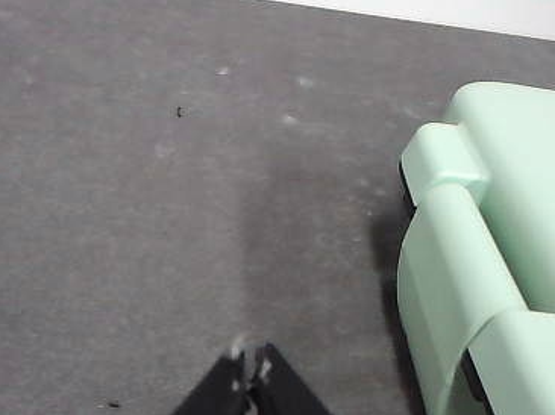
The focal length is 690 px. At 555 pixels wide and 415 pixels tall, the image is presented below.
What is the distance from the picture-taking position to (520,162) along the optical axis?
274 mm

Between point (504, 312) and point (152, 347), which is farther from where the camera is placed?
point (152, 347)

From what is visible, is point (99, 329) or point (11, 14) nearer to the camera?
point (99, 329)

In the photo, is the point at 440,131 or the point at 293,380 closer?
the point at 293,380

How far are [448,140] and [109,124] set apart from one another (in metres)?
0.212

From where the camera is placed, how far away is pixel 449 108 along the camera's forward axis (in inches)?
13.11

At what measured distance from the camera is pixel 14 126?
39.6 cm

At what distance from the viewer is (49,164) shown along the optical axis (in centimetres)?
37.1

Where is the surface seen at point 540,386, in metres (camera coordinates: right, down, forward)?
(0.070, 0.048, 0.187)

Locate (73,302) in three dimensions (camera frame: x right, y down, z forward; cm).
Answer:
(-8.6, 4.0, 28.8)

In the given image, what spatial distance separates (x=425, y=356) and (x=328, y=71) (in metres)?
0.329

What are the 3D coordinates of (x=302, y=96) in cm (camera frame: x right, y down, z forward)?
(1.8, -8.2, 50.5)

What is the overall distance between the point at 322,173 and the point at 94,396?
21.0 cm

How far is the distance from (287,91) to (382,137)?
8.3cm

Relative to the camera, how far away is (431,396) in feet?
0.860

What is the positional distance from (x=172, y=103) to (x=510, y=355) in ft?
1.023

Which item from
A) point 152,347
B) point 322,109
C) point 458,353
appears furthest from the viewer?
point 322,109

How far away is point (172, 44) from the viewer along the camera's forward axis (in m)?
0.545

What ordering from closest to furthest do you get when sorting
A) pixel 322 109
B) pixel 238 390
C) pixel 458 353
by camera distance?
1. pixel 238 390
2. pixel 458 353
3. pixel 322 109

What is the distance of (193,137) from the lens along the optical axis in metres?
0.424

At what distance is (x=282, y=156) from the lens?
42.3 cm

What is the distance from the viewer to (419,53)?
62.2 centimetres

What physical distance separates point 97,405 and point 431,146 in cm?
17.2
